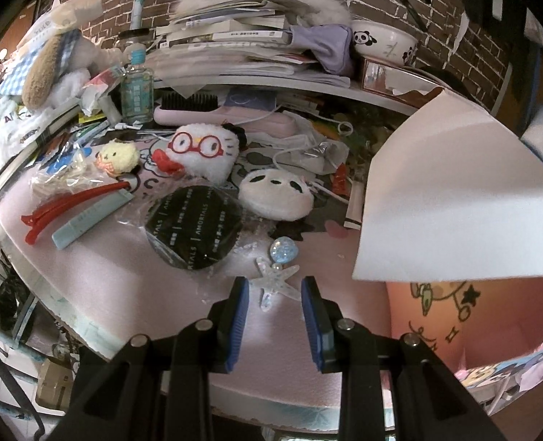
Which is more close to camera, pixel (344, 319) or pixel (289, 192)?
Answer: Pixel (344, 319).
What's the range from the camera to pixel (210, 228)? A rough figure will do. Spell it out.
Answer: Five inches.
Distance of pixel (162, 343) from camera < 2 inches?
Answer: No.
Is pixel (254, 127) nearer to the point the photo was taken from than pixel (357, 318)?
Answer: No.
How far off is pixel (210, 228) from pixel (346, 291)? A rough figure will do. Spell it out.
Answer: Four inches.
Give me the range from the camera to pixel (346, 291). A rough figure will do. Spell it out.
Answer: Six inches.
